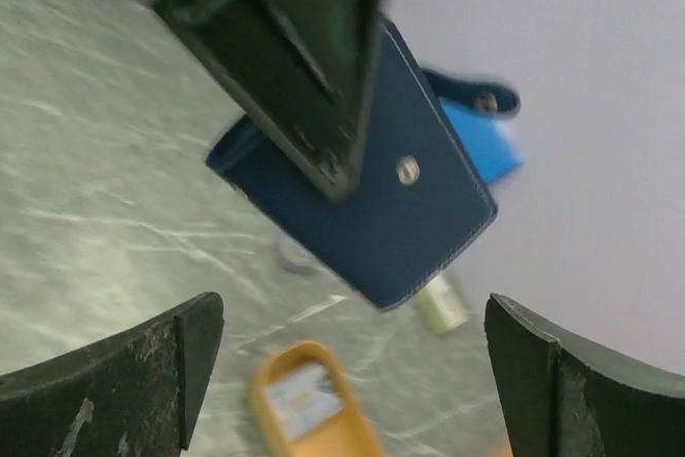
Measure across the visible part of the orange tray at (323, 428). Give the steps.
Real size: about 11.1 cm
Edges: (271, 453), (362, 411)
Size in pixels = sqrt((362 - 271)^2 + (453 - 411)^2) = 100 px
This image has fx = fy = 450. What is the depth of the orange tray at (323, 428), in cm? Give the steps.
Depth = focal length * real size / size in pixels = 450 * 11.1 / 100 = 50.0 cm
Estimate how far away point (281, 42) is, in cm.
12.9
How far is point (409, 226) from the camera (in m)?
0.190
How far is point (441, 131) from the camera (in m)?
0.176
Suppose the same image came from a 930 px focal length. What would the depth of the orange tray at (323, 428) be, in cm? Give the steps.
Depth = focal length * real size / size in pixels = 930 * 11.1 / 100 = 103.2 cm
